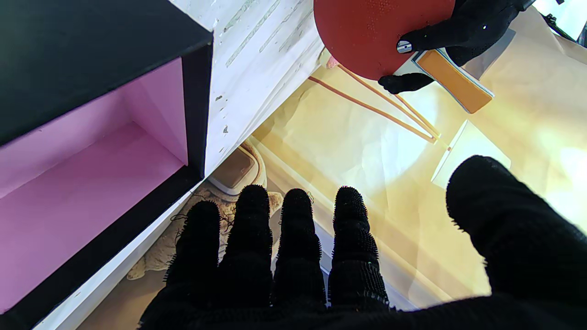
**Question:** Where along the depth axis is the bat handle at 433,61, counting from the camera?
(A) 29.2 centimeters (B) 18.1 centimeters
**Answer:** A

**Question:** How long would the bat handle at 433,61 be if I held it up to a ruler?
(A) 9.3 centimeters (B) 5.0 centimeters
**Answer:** A

